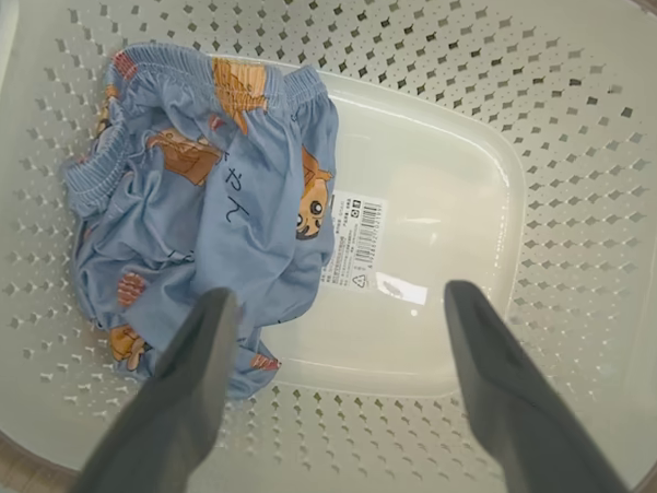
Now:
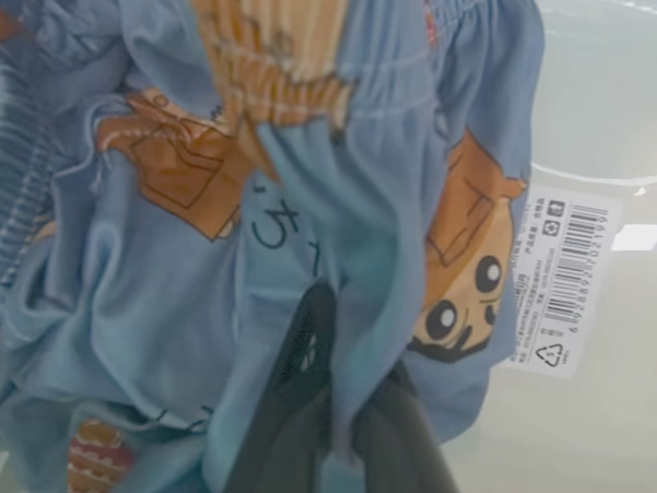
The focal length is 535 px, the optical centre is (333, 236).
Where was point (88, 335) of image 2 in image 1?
[142, 217]
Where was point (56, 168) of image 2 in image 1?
[129, 153]
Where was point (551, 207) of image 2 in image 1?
[354, 203]
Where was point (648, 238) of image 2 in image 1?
[406, 219]
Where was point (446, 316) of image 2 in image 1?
[297, 218]
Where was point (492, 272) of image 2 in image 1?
[317, 207]
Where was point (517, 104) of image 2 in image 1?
[326, 141]
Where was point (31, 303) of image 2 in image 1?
[118, 206]
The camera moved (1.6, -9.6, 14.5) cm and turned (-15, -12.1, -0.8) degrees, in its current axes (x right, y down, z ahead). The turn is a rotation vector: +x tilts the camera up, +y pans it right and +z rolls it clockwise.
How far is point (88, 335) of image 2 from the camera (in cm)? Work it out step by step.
Match in image 1: (142, 217)
Lens distortion: small
With the camera's turn undone = (142, 217) rotated by (15, 12.1, 0.8) degrees = (258, 74)
Shift in y = 74 − 335 = -261 px
Pixels from centre = 74 − 236 = -162 px
Depth = (focal length × move down − pixels from centre × move ahead) ÷ shift = (535 × (-9.6) − (-162) × 14.5) ÷ (-261) = (-5136 − (-2349)) ÷ (-261) = -2787 ÷ (-261) = 10.7 cm
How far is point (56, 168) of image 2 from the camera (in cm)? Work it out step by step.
Match in image 1: (129, 153)
Lens distortion: small
With the camera's turn undone = (129, 153) rotated by (15, 12.1, 0.8) degrees = (243, 7)
Shift in x = 243 − 56 = 187 px
Pixels from centre = 243 − 333 = -90 px
Depth = (focal length × move right − pixels from centre × move ahead) ÷ shift = (535 × 1.6 − (-90) × 14.5) ÷ 187 = (856 − (-1305)) ÷ 187 = 2161 ÷ 187 = 11.6 cm
